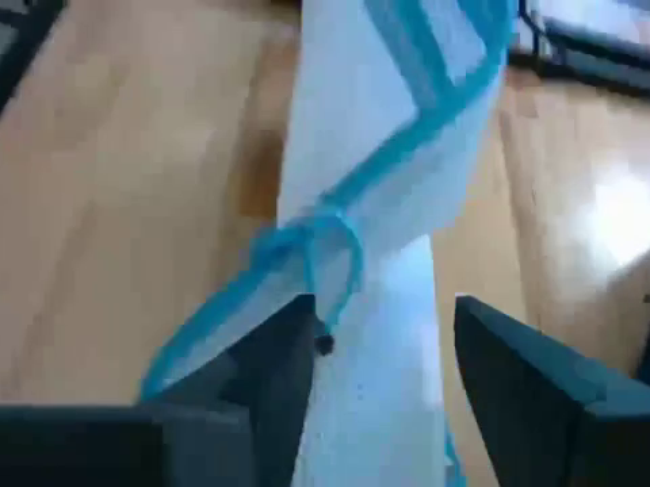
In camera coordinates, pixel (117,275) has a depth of 11.5 in.
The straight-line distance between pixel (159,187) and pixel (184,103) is 3.3 in.
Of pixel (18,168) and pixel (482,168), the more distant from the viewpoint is pixel (482,168).
